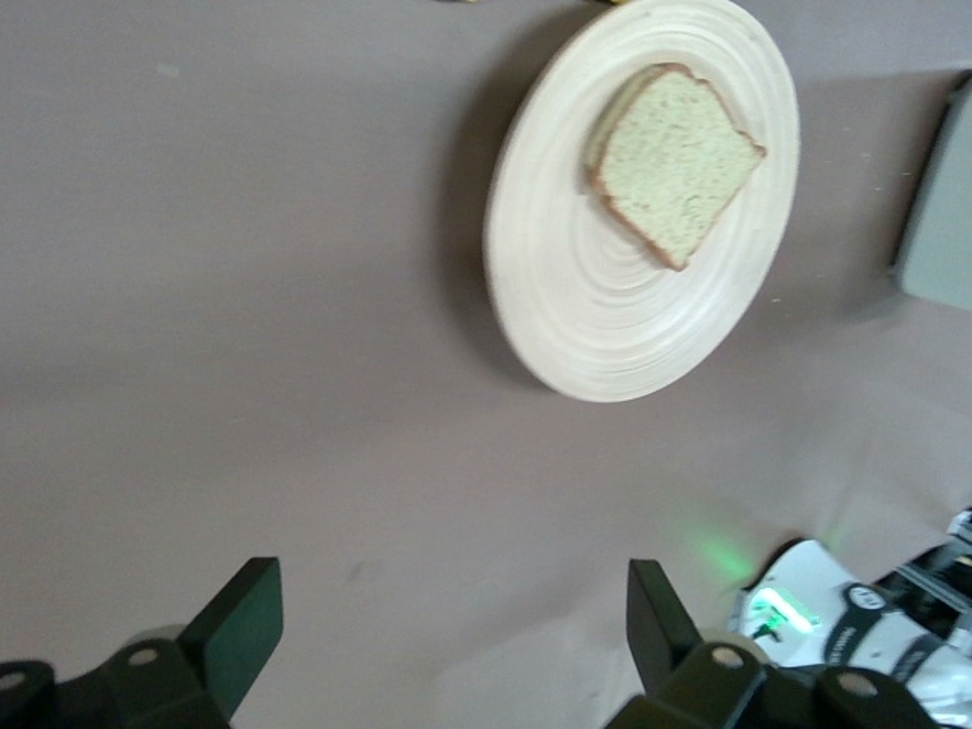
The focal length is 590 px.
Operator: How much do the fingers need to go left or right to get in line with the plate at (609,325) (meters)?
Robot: right 0.108
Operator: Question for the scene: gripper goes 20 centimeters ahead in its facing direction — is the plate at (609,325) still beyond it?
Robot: Yep.
